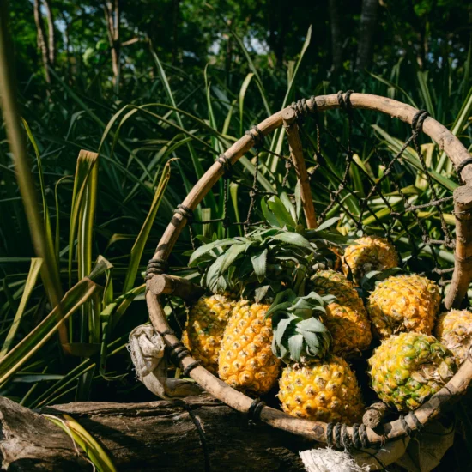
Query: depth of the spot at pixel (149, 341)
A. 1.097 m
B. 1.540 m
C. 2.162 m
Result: A
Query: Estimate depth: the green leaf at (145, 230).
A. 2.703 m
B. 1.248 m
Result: B
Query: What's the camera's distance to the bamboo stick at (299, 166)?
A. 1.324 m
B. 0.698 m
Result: A
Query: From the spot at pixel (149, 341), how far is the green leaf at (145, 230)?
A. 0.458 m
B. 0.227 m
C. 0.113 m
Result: B
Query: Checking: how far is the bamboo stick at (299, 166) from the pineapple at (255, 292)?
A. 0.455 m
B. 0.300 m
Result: B
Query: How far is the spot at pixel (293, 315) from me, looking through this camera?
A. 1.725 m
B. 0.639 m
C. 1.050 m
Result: C
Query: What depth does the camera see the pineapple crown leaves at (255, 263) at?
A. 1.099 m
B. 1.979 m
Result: A
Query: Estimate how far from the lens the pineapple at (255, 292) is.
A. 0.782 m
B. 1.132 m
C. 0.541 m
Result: B
